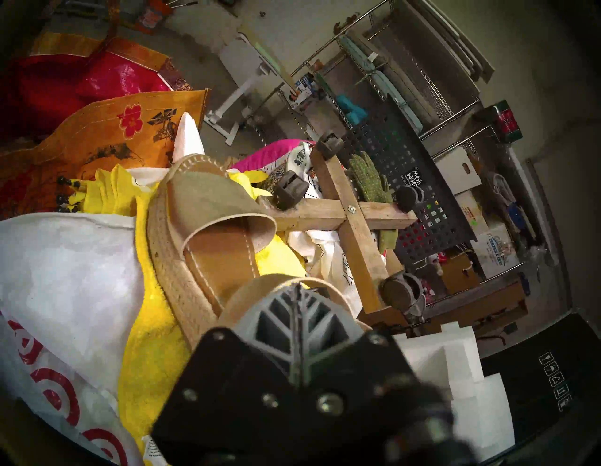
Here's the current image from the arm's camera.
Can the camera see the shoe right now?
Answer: Yep
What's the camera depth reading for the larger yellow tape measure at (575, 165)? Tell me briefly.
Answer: I don't see any larger yellow tape measure in this image.
